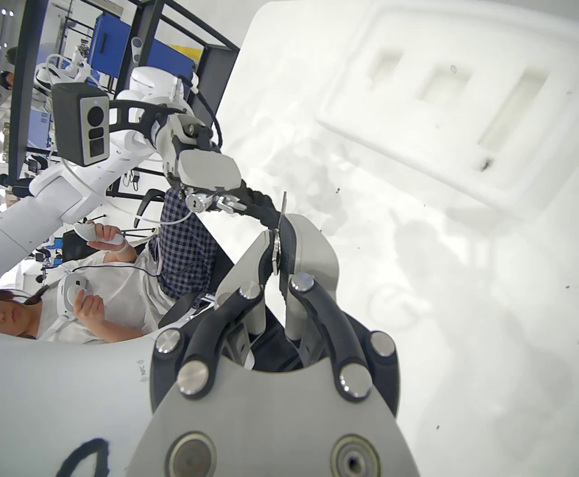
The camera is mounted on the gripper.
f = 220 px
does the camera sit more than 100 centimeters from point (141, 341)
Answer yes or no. No
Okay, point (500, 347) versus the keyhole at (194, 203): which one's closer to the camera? Pretty sure it's the keyhole at (194, 203).
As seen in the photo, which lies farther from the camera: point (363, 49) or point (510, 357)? That's point (363, 49).
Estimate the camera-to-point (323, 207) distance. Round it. Maybe 40 centimeters.
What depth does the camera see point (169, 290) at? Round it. Around 78 centimeters.
